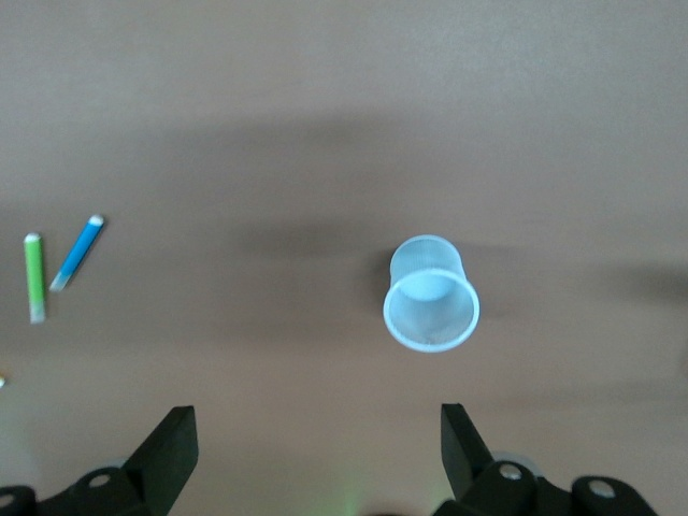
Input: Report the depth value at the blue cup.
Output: 47.0 cm
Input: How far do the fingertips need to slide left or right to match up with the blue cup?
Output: Right by 11.0 cm
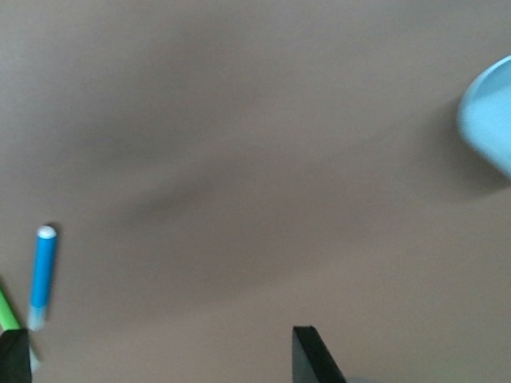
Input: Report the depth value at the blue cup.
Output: 28.6 cm
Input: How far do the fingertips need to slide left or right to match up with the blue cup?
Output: Right by 21.8 cm
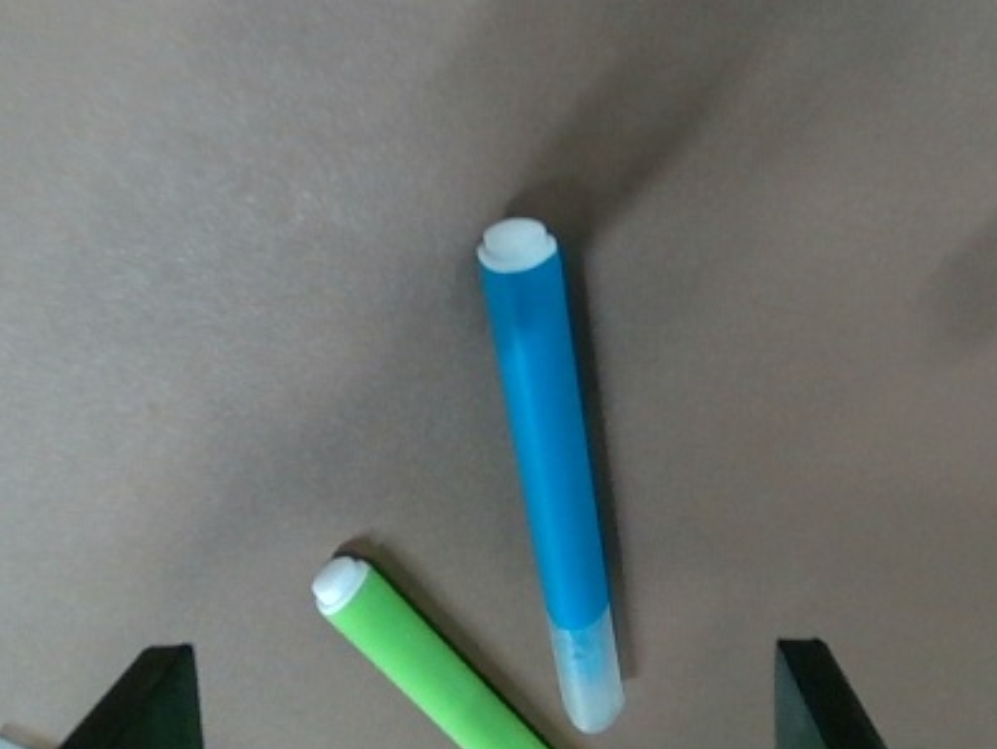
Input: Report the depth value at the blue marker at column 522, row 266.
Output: 17.9 cm
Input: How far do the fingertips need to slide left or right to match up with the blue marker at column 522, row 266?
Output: Right by 0.6 cm
